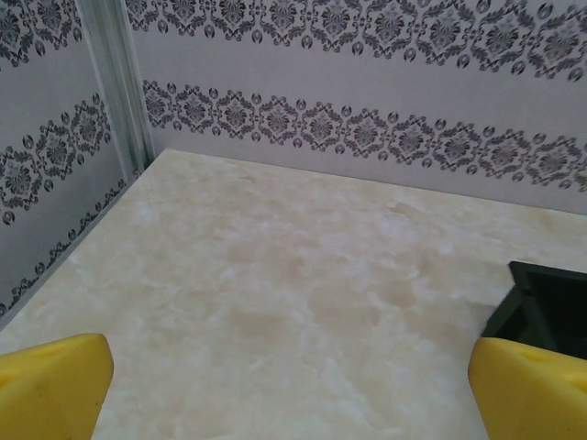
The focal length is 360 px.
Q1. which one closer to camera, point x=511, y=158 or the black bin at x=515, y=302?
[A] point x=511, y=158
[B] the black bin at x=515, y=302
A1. [B]

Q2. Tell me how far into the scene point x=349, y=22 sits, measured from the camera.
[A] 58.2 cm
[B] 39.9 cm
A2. [B]

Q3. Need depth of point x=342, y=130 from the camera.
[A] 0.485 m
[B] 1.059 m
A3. [A]

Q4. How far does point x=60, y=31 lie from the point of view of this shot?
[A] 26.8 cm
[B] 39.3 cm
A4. [B]

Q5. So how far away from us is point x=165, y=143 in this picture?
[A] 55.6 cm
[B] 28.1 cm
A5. [A]

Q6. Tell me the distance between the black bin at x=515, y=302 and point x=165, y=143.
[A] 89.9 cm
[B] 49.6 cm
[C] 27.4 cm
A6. [B]

